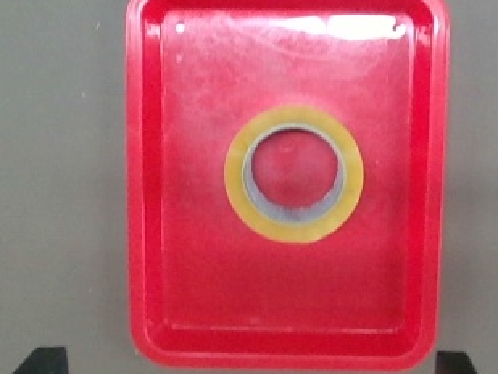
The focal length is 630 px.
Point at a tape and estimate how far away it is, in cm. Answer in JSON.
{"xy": [274, 221], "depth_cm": 50.4}
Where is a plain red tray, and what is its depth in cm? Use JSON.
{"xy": [224, 52], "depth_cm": 53.9}
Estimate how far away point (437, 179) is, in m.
0.523
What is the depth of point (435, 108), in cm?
51.5
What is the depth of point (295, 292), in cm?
56.2
